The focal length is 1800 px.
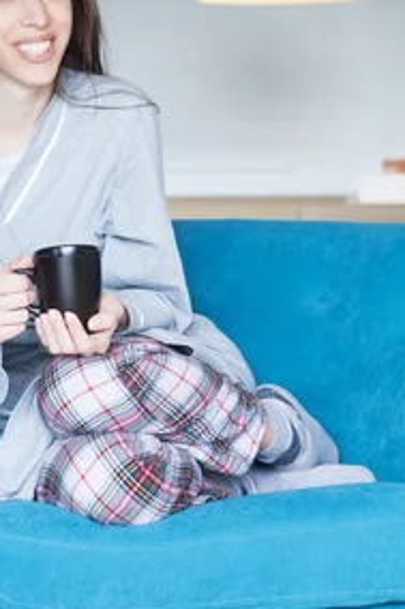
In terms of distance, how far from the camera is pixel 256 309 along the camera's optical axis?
300cm

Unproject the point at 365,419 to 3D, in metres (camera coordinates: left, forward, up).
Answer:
(-0.26, 2.83, -0.18)

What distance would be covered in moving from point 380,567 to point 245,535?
18 cm

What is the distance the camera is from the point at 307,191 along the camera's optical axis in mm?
5523

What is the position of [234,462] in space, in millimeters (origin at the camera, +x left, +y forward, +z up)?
(-44, 2491, -217)

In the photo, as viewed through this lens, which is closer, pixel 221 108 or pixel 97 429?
pixel 97 429

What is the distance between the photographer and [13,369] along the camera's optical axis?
2.73m

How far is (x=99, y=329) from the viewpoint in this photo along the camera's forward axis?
7.84 ft

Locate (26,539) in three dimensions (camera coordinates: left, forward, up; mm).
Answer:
(222, 2283, -296)

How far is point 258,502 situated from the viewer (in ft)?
7.79

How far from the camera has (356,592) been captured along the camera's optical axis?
2.32 m

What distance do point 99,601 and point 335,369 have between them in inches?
31.1

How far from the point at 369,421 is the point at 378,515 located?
497 millimetres

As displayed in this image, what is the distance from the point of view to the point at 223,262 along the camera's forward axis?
9.92 ft

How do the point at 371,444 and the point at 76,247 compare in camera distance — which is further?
the point at 371,444

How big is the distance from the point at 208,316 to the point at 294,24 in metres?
2.95

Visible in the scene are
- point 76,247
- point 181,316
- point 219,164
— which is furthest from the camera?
point 219,164

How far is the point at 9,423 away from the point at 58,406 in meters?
0.09

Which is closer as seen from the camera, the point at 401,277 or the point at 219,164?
the point at 401,277

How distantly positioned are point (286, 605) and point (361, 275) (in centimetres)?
80

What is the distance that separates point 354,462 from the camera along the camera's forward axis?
111 inches

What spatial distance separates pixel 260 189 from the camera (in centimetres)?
530

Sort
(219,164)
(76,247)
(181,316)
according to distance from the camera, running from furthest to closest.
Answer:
(219,164) > (181,316) > (76,247)
